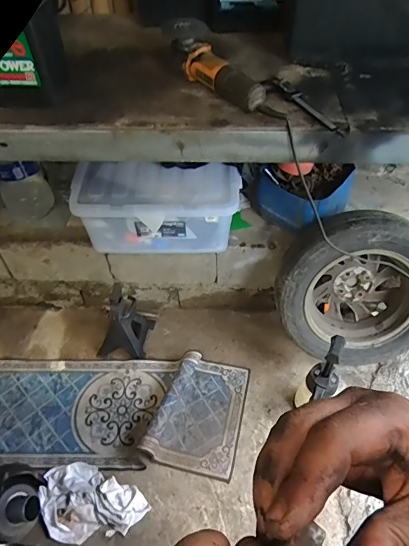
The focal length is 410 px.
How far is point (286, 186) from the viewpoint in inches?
55.61

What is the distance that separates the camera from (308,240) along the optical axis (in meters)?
1.355

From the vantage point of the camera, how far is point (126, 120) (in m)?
0.829

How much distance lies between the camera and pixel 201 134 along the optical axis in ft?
2.704

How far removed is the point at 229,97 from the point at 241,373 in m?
1.030

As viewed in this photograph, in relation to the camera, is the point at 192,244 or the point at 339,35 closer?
the point at 339,35

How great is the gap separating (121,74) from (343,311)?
1185 millimetres

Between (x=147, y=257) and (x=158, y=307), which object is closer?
(x=147, y=257)

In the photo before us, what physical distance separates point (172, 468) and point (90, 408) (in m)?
0.362

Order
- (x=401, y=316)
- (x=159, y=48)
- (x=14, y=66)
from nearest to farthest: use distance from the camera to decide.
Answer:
(x=14, y=66), (x=159, y=48), (x=401, y=316)

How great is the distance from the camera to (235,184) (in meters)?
1.307

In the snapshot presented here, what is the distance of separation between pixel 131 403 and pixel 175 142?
997mm

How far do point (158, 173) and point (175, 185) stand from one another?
2.54 inches

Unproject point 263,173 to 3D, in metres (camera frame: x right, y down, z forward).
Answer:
(0.205, -0.344, 1.407)

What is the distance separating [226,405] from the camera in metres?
1.465

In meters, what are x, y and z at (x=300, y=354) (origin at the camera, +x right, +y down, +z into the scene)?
(0.370, 0.315, 1.569)

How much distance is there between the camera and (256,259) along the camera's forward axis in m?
1.468

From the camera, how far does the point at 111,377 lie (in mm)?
1539

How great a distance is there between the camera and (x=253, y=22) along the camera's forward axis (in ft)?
3.514

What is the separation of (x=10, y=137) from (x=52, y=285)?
923 millimetres

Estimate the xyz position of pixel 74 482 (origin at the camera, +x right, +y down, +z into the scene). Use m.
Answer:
(-0.409, 0.658, 1.278)

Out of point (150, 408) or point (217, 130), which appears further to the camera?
point (150, 408)

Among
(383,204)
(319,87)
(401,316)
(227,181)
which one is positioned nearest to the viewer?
(319,87)
